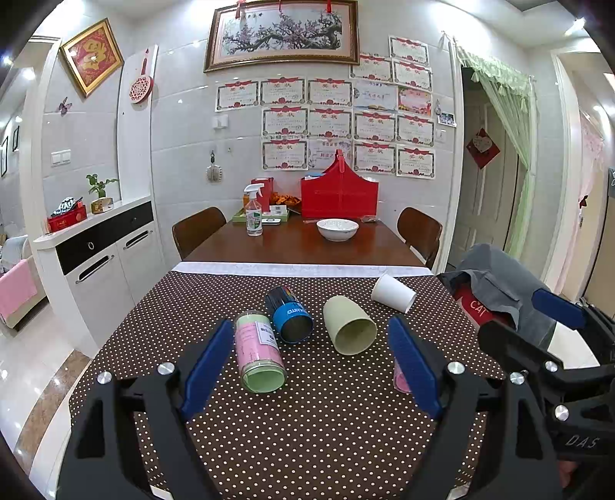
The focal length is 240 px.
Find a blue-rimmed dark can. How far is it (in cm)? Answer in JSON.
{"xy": [293, 322], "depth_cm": 41.3}
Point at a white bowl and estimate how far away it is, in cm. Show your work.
Pixel: (336, 230)
Opposite edges: (318, 230), (357, 230)
Apparent span = 357 - 318 = 39 px
True span ~ 14.7 cm
Depth = focal length * true span / apparent span = 240 * 14.7 / 39 = 90.5 cm
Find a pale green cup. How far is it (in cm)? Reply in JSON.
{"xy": [349, 316], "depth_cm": 37.4}
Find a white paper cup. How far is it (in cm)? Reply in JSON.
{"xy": [389, 292], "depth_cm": 49.3}
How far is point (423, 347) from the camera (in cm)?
8.2
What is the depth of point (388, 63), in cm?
104.1
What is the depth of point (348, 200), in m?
1.21
